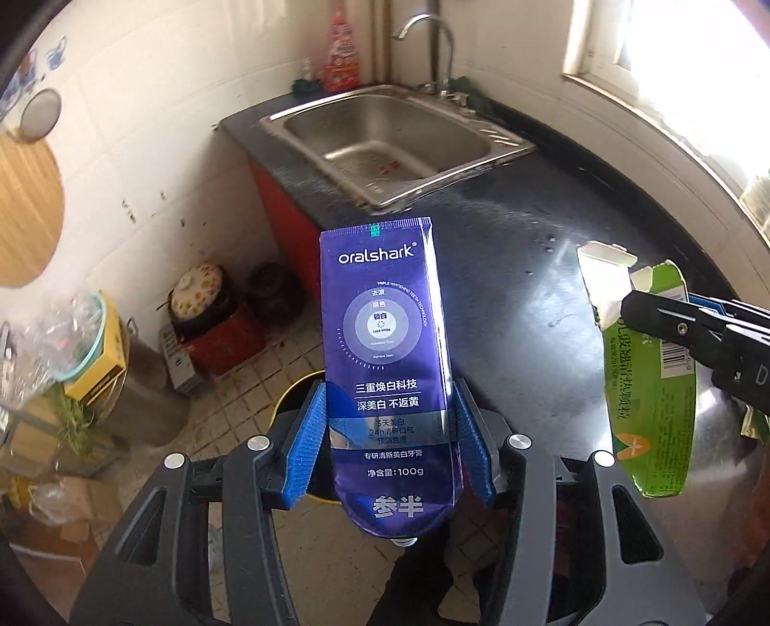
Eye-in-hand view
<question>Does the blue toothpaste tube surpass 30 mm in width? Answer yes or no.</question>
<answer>yes</answer>
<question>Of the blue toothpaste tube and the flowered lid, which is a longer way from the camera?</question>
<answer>the flowered lid</answer>
